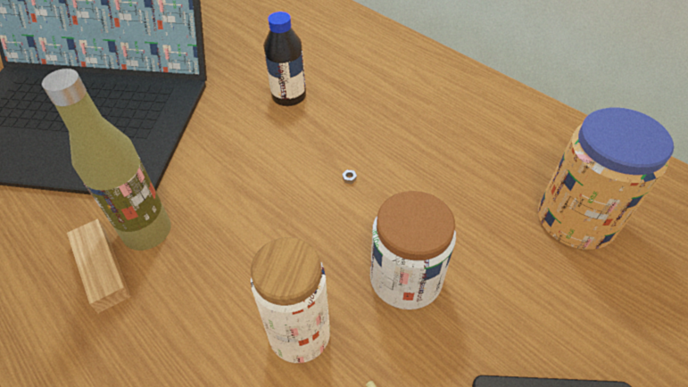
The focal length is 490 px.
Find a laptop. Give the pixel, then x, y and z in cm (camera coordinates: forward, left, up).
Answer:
[95,36], at (74.4, 38.7, 24.5)

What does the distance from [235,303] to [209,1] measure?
0.639m

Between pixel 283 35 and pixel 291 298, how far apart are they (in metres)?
0.399

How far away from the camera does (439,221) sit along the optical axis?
46.1cm

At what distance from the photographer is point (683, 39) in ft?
2.336

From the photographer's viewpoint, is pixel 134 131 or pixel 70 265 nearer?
pixel 70 265

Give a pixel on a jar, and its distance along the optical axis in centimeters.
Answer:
[604, 177], 47.9 centimeters

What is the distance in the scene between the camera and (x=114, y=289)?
1.708 ft

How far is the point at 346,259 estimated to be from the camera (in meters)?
0.567

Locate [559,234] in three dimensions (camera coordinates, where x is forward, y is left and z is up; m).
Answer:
(0.567, -0.245, -0.047)

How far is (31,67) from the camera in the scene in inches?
30.78

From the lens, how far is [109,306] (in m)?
0.530

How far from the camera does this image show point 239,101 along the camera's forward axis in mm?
742

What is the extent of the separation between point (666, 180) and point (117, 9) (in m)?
0.796

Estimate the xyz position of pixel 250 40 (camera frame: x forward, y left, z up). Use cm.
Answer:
(84.0, 16.3, 26.5)

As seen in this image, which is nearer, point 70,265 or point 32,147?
point 70,265

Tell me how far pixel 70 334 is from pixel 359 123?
17.54 inches

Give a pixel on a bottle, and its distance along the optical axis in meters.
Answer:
(285, 61), 0.670 meters

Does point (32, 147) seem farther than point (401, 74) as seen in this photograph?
No

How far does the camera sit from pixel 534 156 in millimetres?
663
